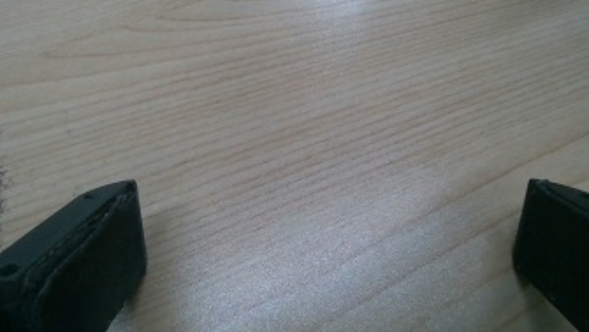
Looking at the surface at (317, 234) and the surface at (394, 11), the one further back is the surface at (394, 11).
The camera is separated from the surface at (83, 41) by 13cm.
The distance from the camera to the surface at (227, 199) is 11cm.
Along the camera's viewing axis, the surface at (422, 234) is 11cm out.
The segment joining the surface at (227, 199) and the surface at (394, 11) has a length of 9cm.
